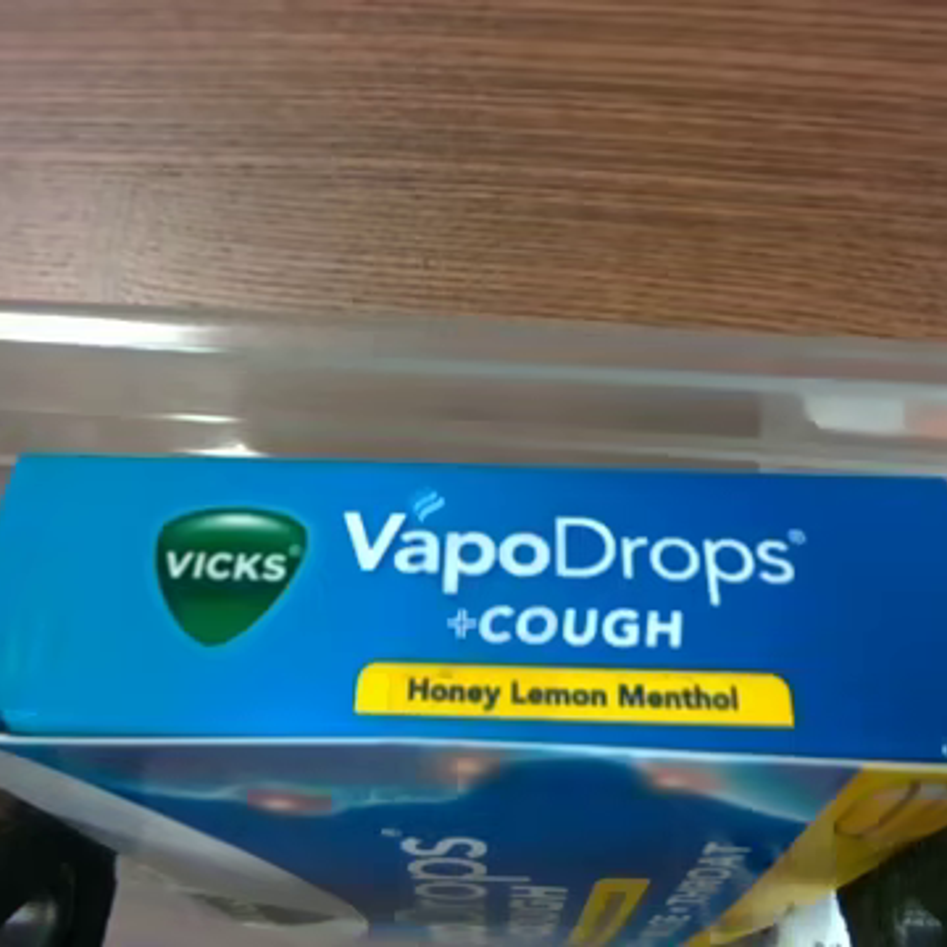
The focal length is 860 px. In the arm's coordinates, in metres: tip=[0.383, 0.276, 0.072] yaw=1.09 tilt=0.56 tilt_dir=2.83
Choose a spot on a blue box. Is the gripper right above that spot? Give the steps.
Blue box: pixel (461, 706)
Going straight down, the gripper lands at: (490, 783)
Offset right in the picture ≈ 0.002 m
Offset up in the picture ≈ 0.014 m
Picture right, in the arm's axes = (cos(yaw), sin(yaw)) = (cos(1.09), sin(1.09)) = (0.462, 0.887)
Picture up, in the arm's axes = (-sin(yaw), cos(yaw)) = (-0.887, 0.462)
Move = offset right × picture right + offset up × picture up = 0.002 × (0.462, 0.887) + 0.014 × (-0.887, 0.462) = (-0.011, 0.008) m
Goal = tip + move = (0.383, 0.276) + (-0.011, 0.008) = (0.372, 0.284) m
Distance to move = √((-0.011)² + 0.008²) = 0.014 m
Lined up (within 0.02 m)? 0.014 < 0.02, so yes
